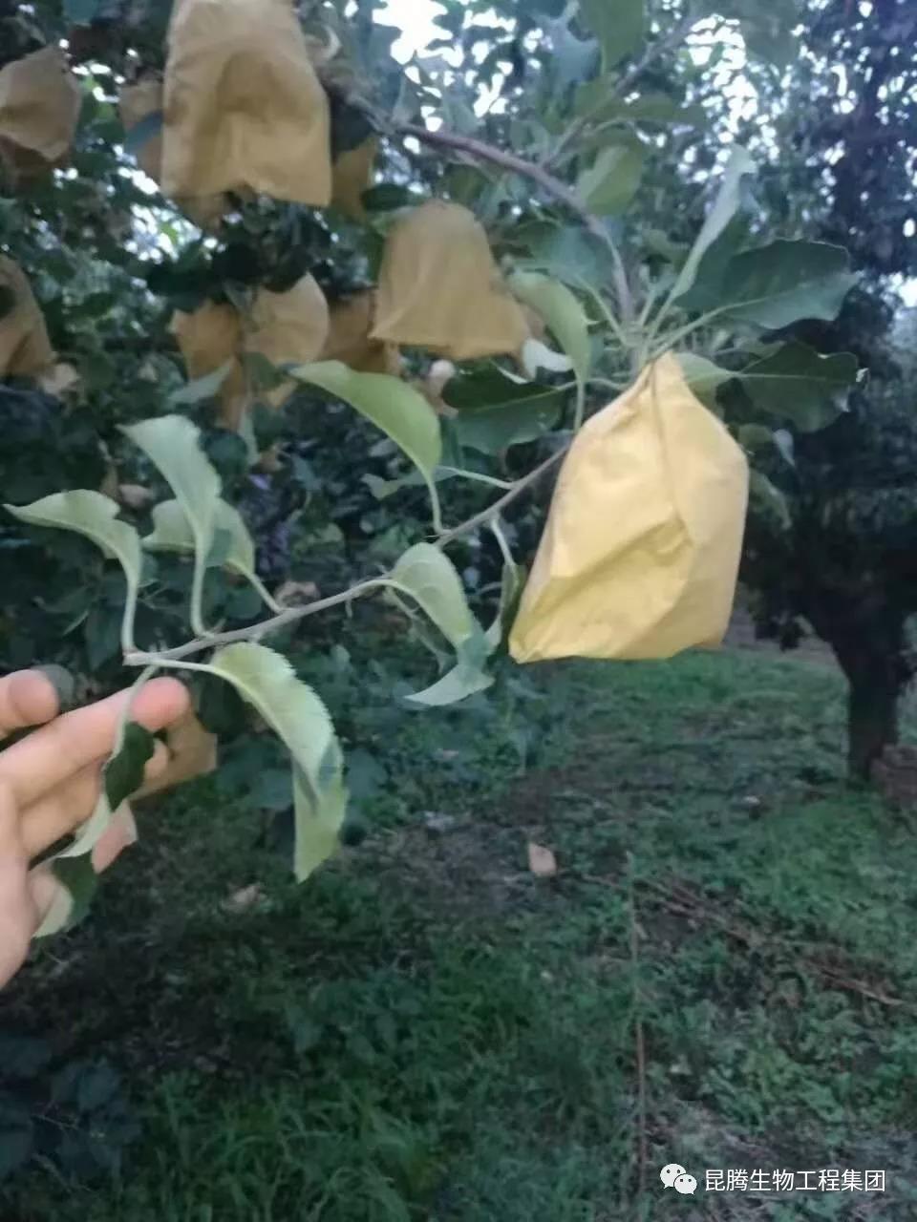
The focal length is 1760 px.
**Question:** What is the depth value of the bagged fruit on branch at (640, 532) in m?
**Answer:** 0.841

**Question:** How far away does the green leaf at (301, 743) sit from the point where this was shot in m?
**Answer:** 0.795

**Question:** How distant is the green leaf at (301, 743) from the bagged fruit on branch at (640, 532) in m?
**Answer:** 0.192

